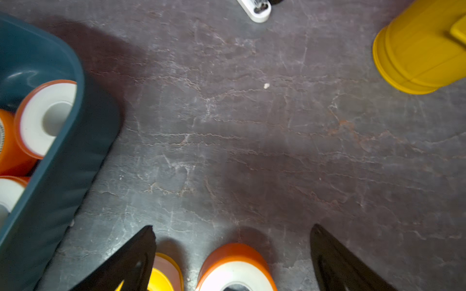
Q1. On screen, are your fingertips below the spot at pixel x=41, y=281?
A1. No.

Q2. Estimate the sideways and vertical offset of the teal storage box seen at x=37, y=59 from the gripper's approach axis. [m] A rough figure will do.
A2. Left 0.20 meters, up 0.08 meters.

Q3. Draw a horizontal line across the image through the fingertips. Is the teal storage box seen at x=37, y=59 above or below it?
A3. Above.

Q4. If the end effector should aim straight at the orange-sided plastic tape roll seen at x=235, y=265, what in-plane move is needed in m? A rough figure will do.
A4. Right 0.00 meters, down 0.06 meters.

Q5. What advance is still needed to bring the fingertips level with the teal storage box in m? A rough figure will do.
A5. 0.12 meters.

